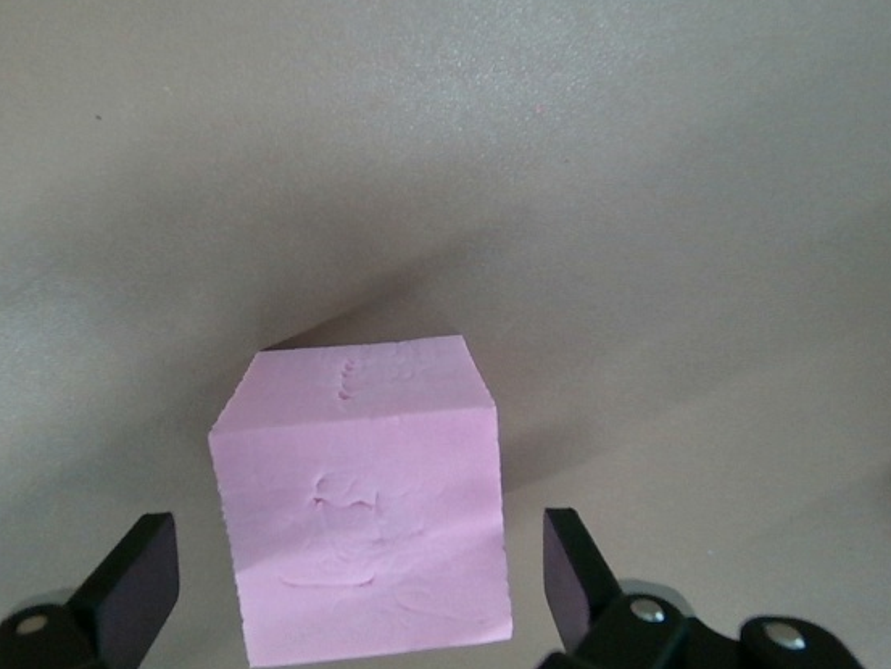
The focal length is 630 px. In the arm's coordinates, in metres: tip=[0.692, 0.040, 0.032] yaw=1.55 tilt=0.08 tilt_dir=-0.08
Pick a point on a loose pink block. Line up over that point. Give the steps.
Loose pink block: at (361, 524)
Where the gripper would land: (360, 521)
Gap right in the image: about 0.002 m
Gap up in the image: about 0.013 m
Image right, in the arm's axes = (cos(yaw), sin(yaw)) = (cos(1.55), sin(1.55)) = (0.021, 1.000)
Image up, in the arm's axes = (-sin(yaw), cos(yaw)) = (-1.000, 0.021)
Move = gap right * image right + gap up * image up = 0.002 * (0.021, 1.000) + 0.013 * (-1.000, 0.021) = (-0.013, 0.002) m
Target = tip + move = (0.692, 0.040) + (-0.013, 0.002) = (0.679, 0.042) m
Distance to move = sqrt((-0.013)^2 + 0.002^2) = 0.013 m
Lined up already (within 0.02 m)? 0.013 < 0.02, so yes
